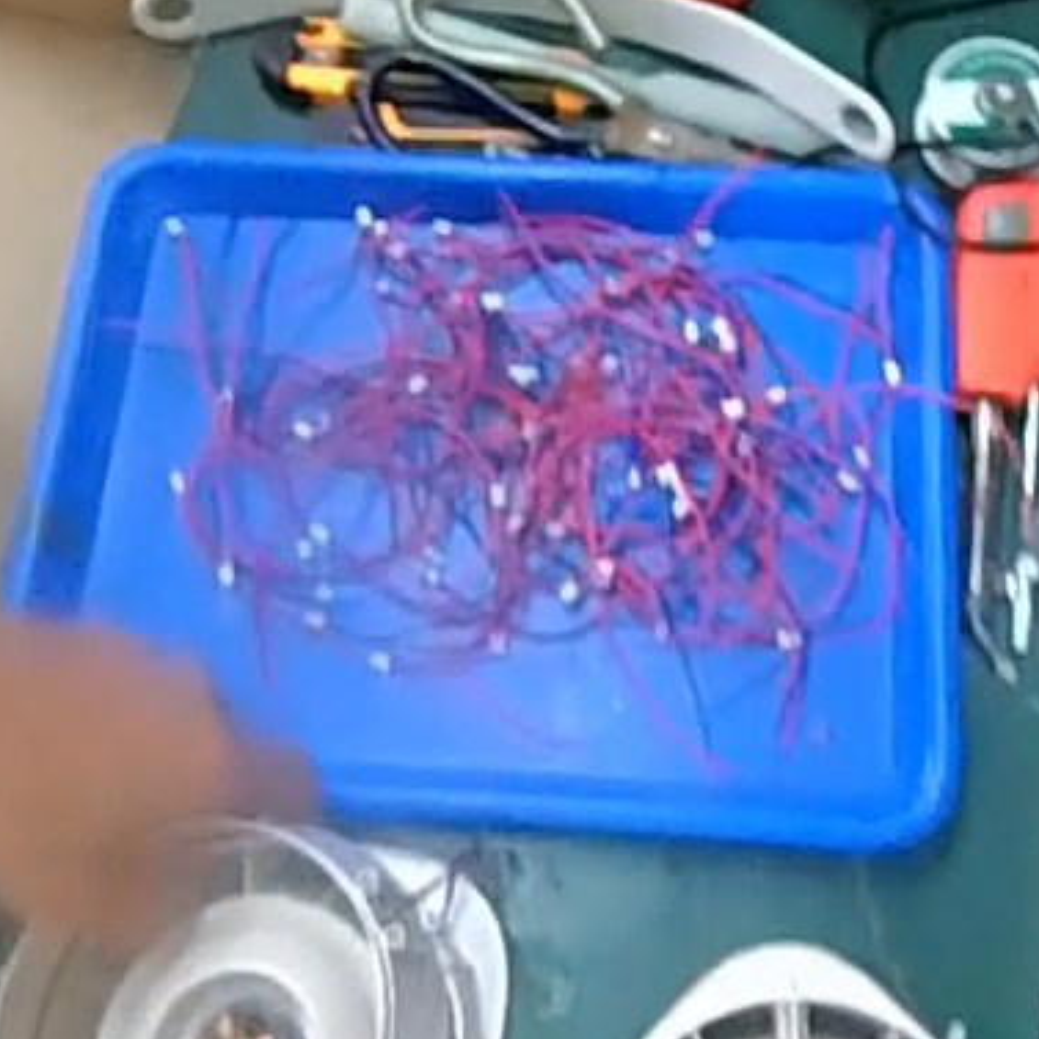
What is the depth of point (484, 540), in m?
0.600
